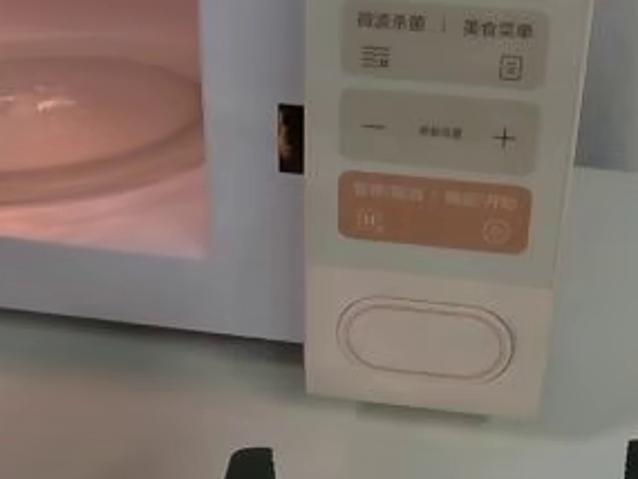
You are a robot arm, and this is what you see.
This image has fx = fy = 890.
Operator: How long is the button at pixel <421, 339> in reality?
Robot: 5.7 centimeters
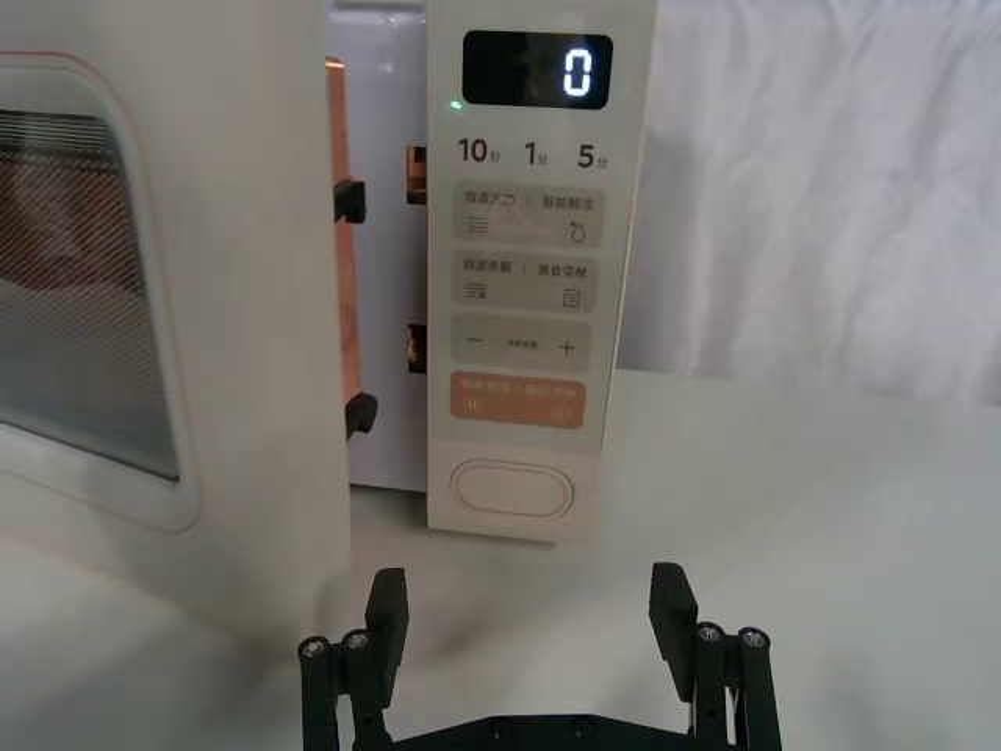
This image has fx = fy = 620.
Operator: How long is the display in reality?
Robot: 5.2 centimeters
